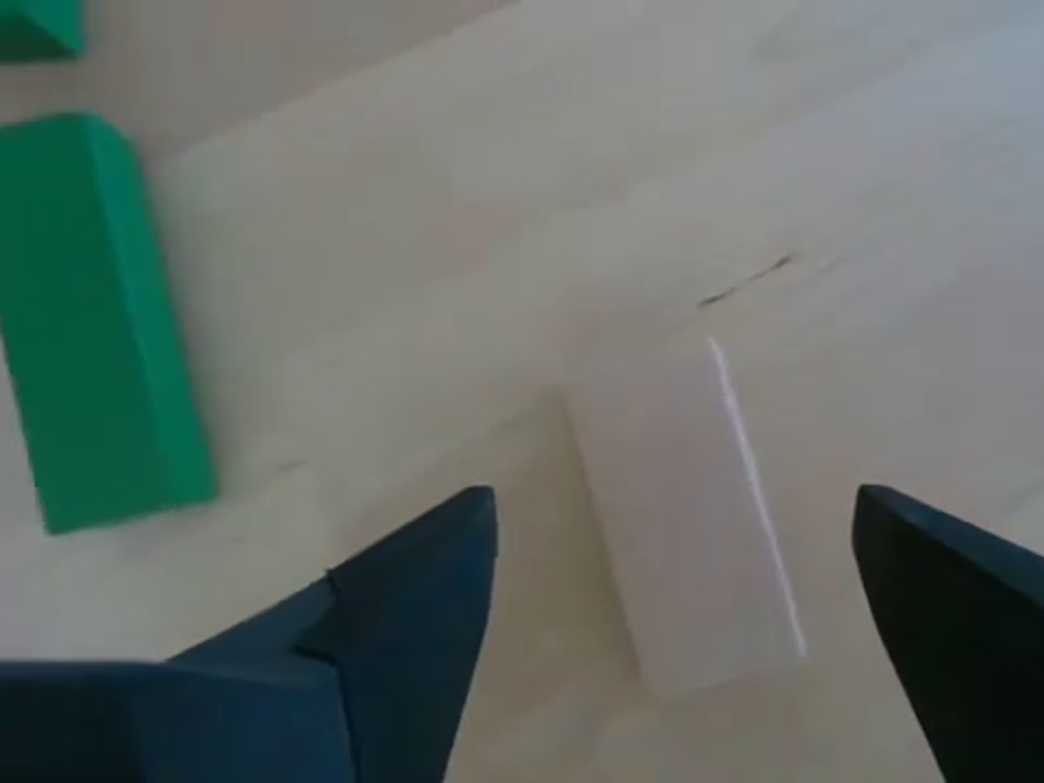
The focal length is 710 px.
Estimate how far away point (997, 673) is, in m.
0.067
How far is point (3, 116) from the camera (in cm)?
14.0
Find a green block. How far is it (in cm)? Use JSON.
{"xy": [53, 172], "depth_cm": 12.8}
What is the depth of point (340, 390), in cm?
14.6
